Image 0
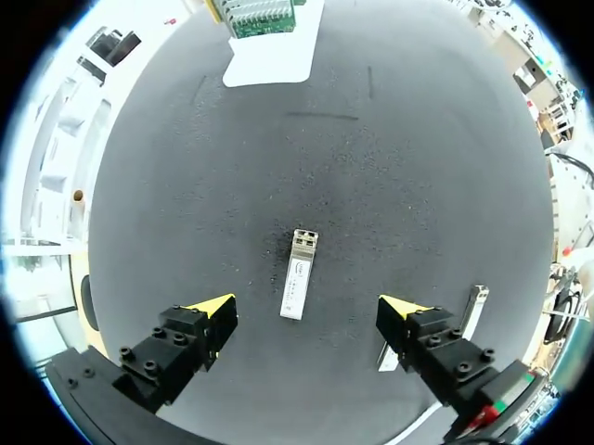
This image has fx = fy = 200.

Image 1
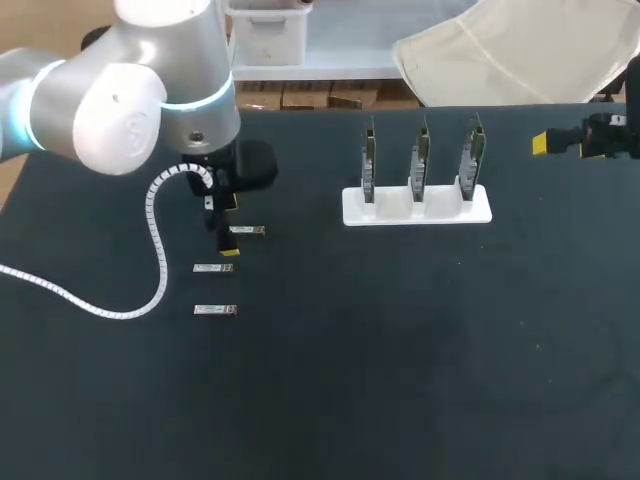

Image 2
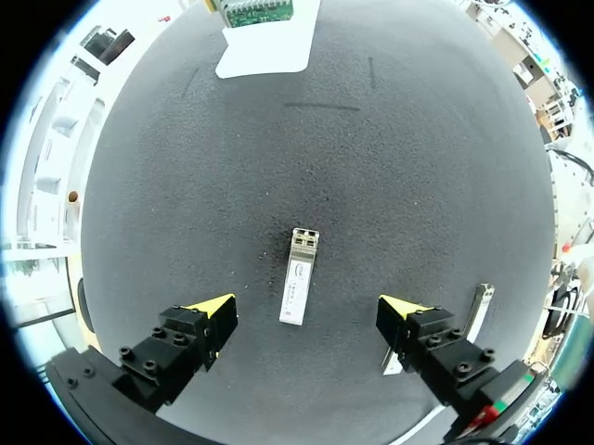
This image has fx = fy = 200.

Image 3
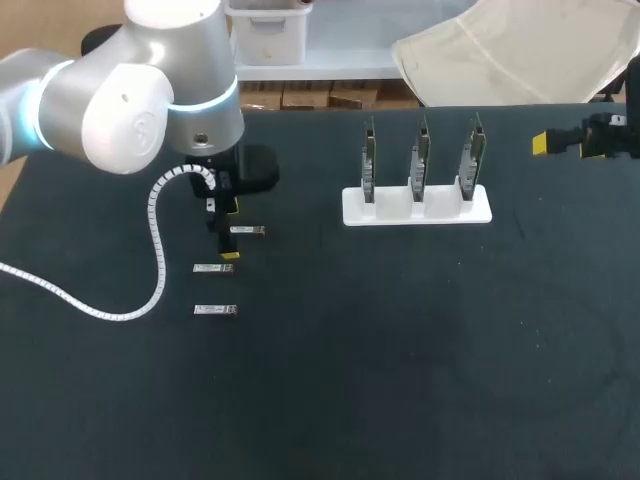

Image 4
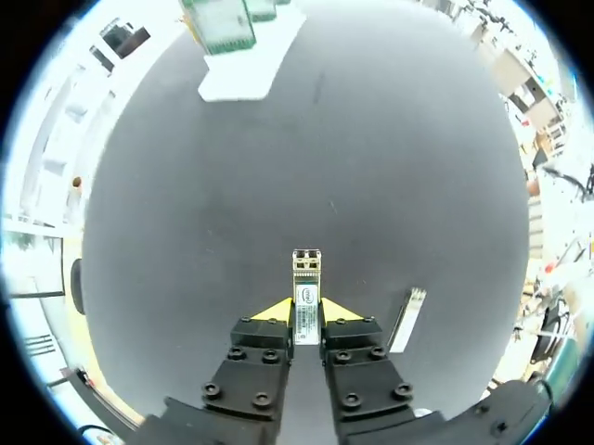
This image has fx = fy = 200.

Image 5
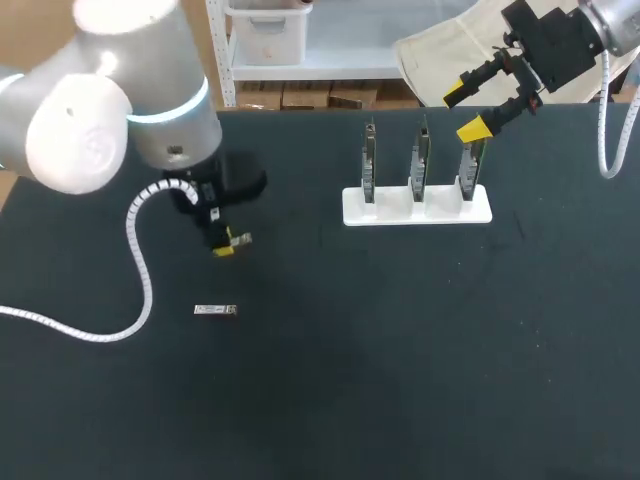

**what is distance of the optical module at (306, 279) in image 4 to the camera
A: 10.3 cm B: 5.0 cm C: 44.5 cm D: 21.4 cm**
A

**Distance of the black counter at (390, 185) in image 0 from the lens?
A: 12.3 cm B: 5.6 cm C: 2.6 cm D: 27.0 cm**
A

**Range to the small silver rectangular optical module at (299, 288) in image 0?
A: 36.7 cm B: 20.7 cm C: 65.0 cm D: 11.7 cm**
D

